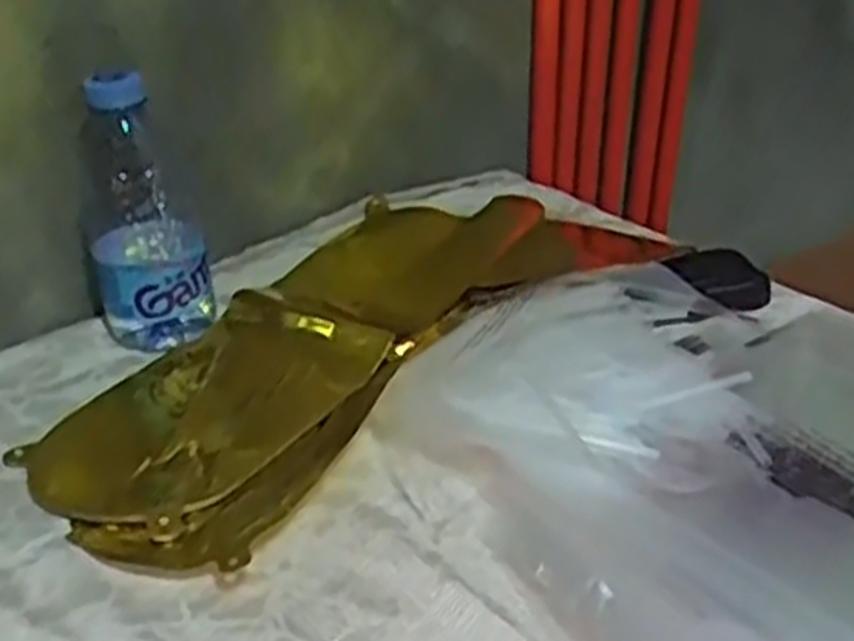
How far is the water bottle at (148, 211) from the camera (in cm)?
60.4
